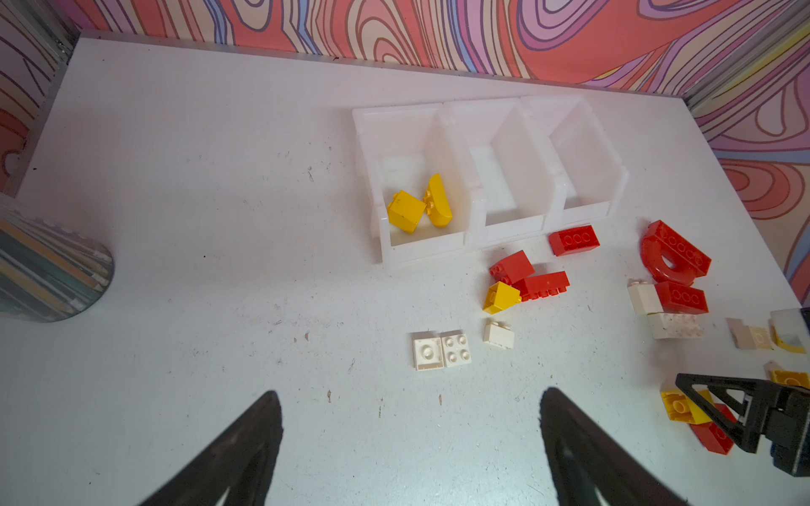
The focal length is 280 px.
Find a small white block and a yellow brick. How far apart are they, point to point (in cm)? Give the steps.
Small white block: at (499, 336), depth ≈ 34.6 cm
Yellow brick: at (502, 296), depth ≈ 34.8 cm
Difference in the image plane ≈ 4.6 cm
Depth difference = 34.8 − 34.6 = 0.2 cm
Straight-line distance = √(difference in the image plane² + depth difference²) = √(4.6² + 0.2²) = 4.6 cm
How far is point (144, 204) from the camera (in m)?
0.34
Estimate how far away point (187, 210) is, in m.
0.34
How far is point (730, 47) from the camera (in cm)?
58.0
